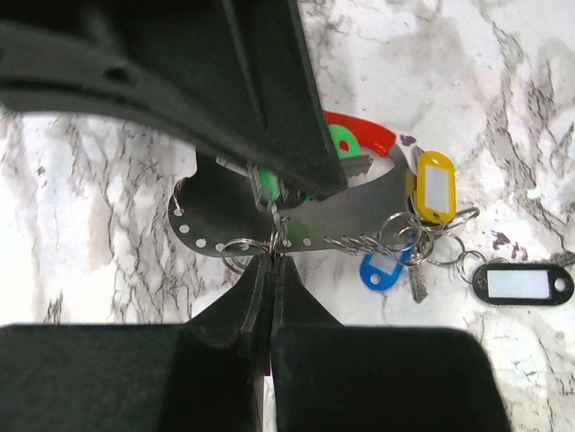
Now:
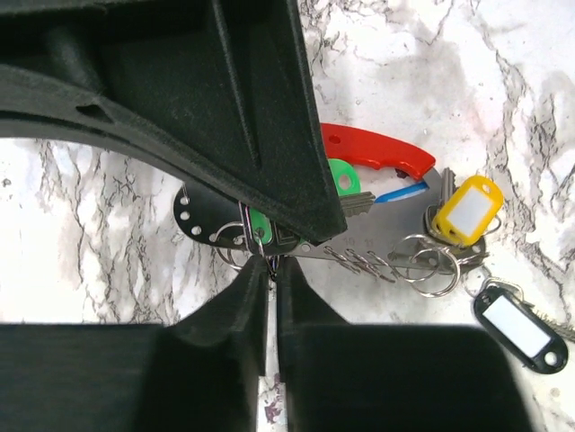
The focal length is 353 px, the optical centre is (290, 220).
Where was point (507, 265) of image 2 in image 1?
[509, 221]
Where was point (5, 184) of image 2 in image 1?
[40, 173]
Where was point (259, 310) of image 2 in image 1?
on the gripper
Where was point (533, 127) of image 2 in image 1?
[530, 91]
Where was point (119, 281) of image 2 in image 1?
[146, 253]
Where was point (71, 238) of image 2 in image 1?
[101, 217]
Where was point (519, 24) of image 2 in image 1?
out of view
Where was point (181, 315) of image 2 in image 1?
[204, 282]
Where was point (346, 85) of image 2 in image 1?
[351, 63]
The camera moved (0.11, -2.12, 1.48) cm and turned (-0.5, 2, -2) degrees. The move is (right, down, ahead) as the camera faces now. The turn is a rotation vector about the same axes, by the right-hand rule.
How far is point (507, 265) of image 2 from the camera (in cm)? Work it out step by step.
In image 1: (509, 221)
Lens distortion: small
With the camera's turn undone = (509, 221) rotated by (0.5, -2, 2) degrees = (492, 225)
Parallax in y = 225 - 265 = -40 px
Pixels from centre = 225 - 220 = 5 px
Depth = (focal length · move down - pixels from centre · move ahead) / parallax = (353 · (-2.12) - 5 · 1.48) / (-40) = (-748.36 - 7.4) / (-40) = -755.76 / (-40) = 18.9 cm
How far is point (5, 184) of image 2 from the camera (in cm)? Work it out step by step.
In image 1: (40, 173)
Lens distortion: small
With the camera's turn undone = (40, 173) rotated by (0.5, -2, 2) degrees = (23, 159)
Parallax in y = 159 - 184 = -25 px
Pixels from centre = 159 - 220 = -61 px
Depth = (focal length · move down - pixels from centre · move ahead) / parallax = (353 · (-2.12) - (-61) · 1.48) / (-25) = (-748.36 - (-90.28)) / (-25) = -658.08 / (-25) = 26.3 cm
